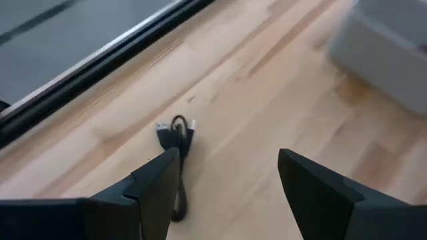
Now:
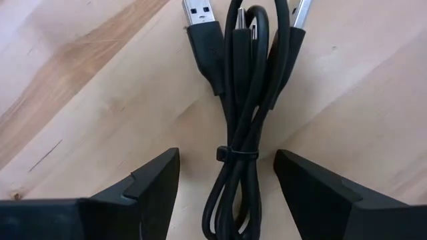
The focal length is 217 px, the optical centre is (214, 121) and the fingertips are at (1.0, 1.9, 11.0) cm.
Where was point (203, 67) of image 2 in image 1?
[162, 143]
